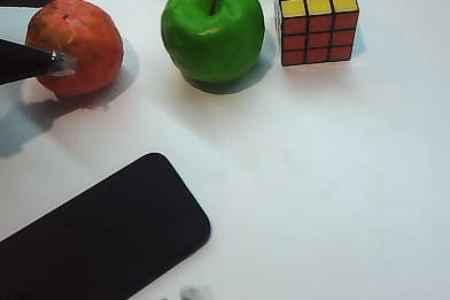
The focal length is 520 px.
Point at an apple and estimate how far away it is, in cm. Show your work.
Position in the image: (214, 15)
Opposite edges: (161, 29), (264, 29)
Size in the image = 264 - 161 = 103 px
Actual size ≈ 7.7 cm
Depth = focal length · actual size / size in the image = 520 · 7.7 / 103 = 38.9 cm
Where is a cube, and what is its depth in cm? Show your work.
Position in the image: (316, 9)
Opposite edges: (275, 16), (359, 8)
Size in the image = √((359 - 275)² + (16 - 8)²) = 84 px
Actual size ≈ 6.2 cm
Depth = focal length · actual size / size in the image = 520 · 6.2 / 84 = 38.4 cm
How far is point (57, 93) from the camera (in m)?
0.40
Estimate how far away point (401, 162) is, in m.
0.38
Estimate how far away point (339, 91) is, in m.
0.41
